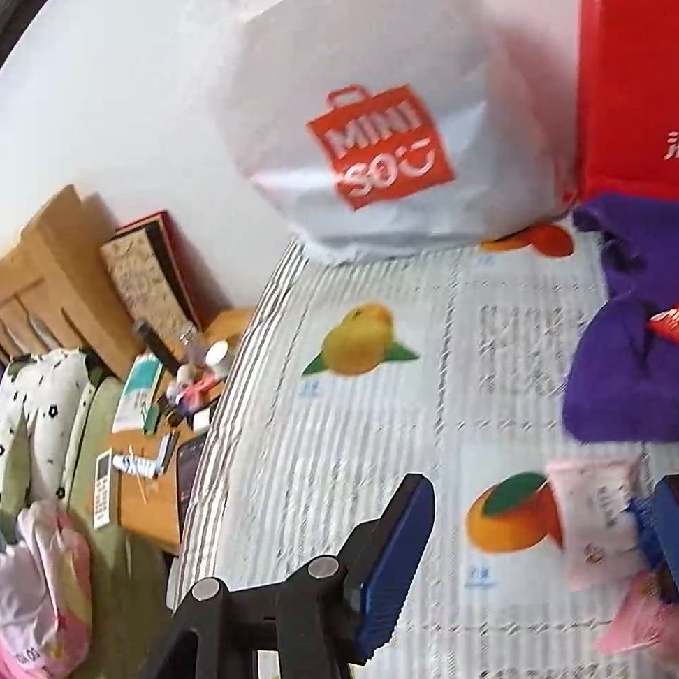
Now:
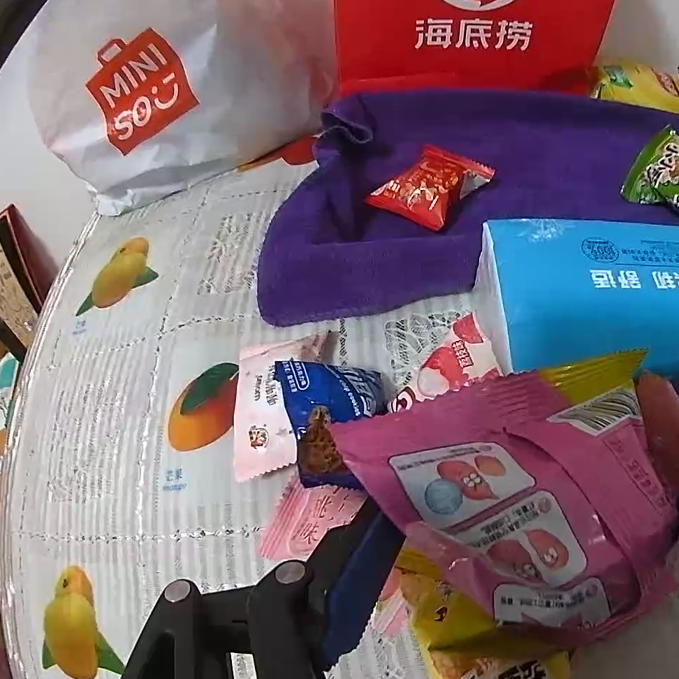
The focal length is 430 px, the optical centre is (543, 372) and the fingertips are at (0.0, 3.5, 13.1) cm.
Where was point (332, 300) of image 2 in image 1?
[641, 429]
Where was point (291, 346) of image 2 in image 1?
[613, 470]
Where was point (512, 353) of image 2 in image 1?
out of view
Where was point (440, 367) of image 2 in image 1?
out of view
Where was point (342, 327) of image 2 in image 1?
[643, 451]
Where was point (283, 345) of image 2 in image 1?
[597, 464]
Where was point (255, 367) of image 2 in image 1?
[575, 485]
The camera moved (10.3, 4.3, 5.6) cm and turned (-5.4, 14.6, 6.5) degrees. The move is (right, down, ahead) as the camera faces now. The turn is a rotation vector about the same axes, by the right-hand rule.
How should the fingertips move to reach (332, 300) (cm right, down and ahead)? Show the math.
Match in image 1: (641, 429)
Lens distortion: too large to triangulate
Depth by eye ≈ 19.9 cm
Right of the camera ≈ -10.8 cm
Down from the camera ≈ -3.7 cm
From the fingertips = (right, down, depth) - fingertips = (-10.8, -3.7, 19.9) - (0.0, 3.5, 13.1) = (-10.8, -7.2, 6.8) cm
If I closed now, would that point be between the fingertips? no
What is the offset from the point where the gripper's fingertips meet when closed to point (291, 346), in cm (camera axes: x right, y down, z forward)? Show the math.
Match in image 1: (613, 470)
Lens distortion: too large to triangulate
Depth by eye ≈ 18.0 cm
Right of the camera ≈ -12.0 cm
Down from the camera ≈ -1.2 cm
From the fingertips = (right, down, depth) - fingertips = (-12.0, -1.2, 18.0) - (0.0, 3.5, 13.1) = (-12.0, -4.7, 4.9) cm
If I closed now, would that point be between the fingertips? no
